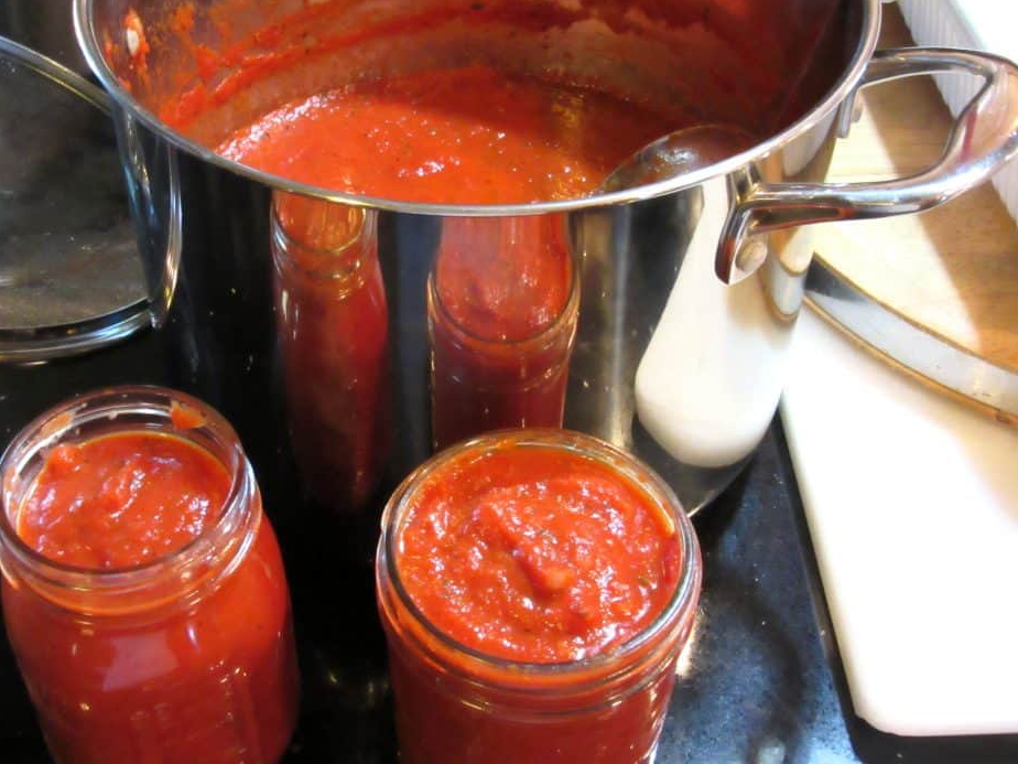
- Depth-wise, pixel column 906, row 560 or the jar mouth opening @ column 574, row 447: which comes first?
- The jar mouth opening @ column 574, row 447.
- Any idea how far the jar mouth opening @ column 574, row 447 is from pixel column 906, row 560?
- 14.3 centimeters.
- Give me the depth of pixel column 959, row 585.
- 57.6 centimeters.
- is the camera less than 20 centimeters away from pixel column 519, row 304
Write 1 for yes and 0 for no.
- 0
